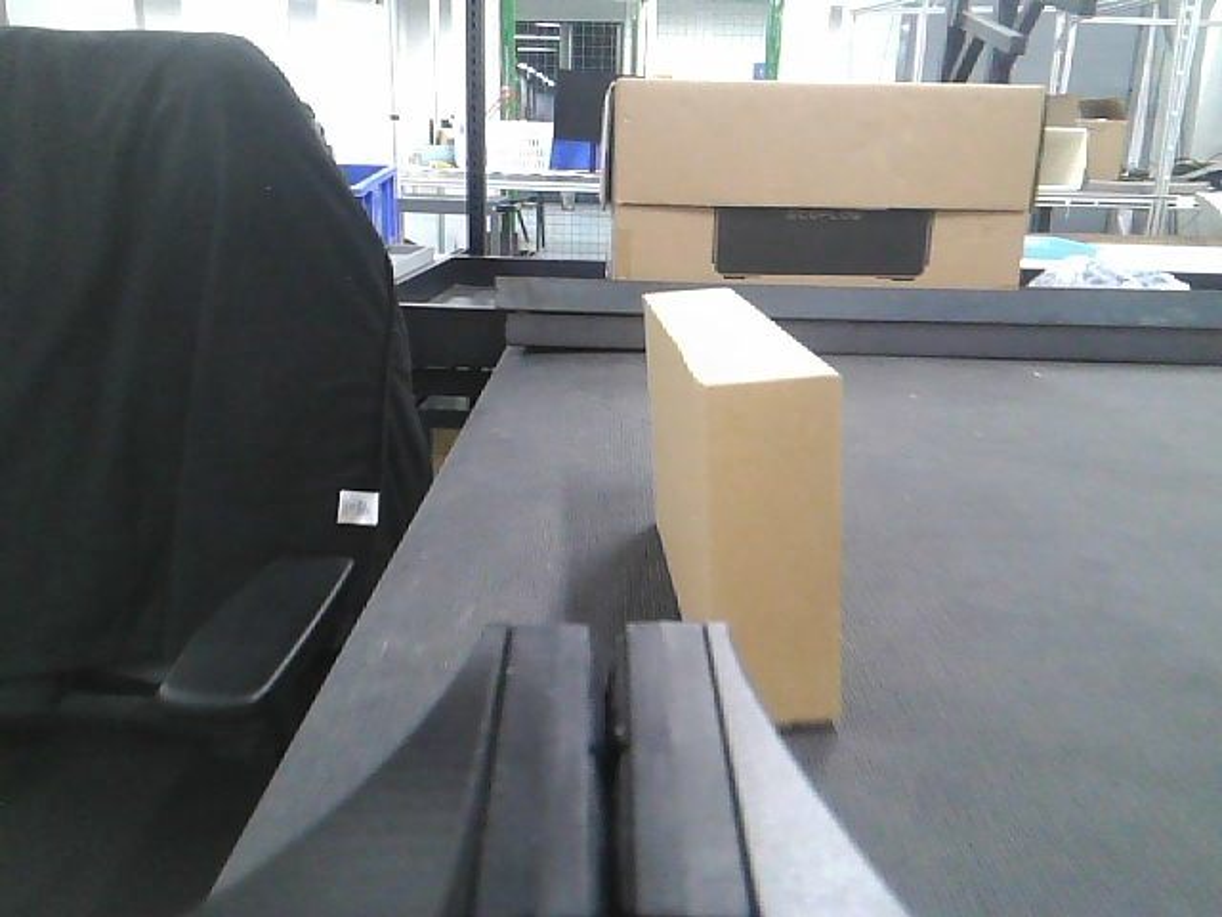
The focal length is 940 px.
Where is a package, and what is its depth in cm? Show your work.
Location: (766, 182)
Endpoints: (606, 179), (1033, 187)
Size in the image = sqrt((1033 - 606)**2 + (187 - 179)**2) = 427 px
Physical size ~ 46.5 cm
Distance = focal length * physical size / size in the image = 940 * 46.5 / 427 = 102.4 cm
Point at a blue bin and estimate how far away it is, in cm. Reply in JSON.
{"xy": [379, 186], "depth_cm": 176.2}
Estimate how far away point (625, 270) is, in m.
1.05
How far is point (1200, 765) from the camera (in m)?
0.37
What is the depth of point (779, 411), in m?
0.34
